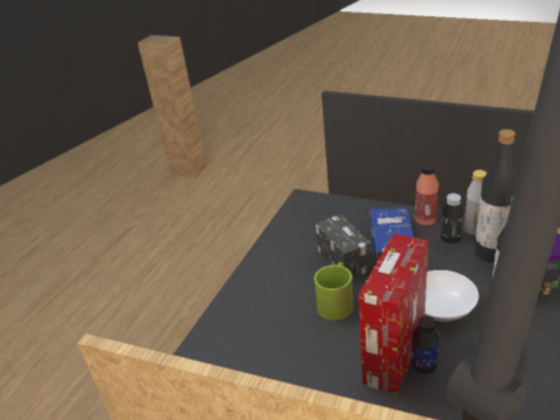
Q1. For this image, determine the depth of the bottle at <427, 196>. Round it. Tell me briefly.
A1. 4 ft or so.

Q2. Work out how far the box at <343, 245> is from the camera's viewpoint. Round it. Answer in a sentence.
A2. The box at <343, 245> sits about 4 ft away.

Q3. What distance is the surface at <495, 237> from the camera at? Round it. Answer in a sentence.
A3. The depth is 4 ft.

Q4. How far from the camera would you say the mug at <334, 299> is? Round it. Tell me briefly.
A4. 4 ft.

Q5. What's the depth to the surface at <424, 329>? Round it. Answer in a sentence.
A5. The depth is 3 ft.

Q6. How far away does the surface at <129, 376> sit from the point where this was shot? Round it. Answer in a sentence.
A6. The camera is 3 ft from the surface at <129, 376>.

Q7. Depth to the surface at <315, 200>, please. Round it. Tell me briefly.
A7. 5 ft or so.

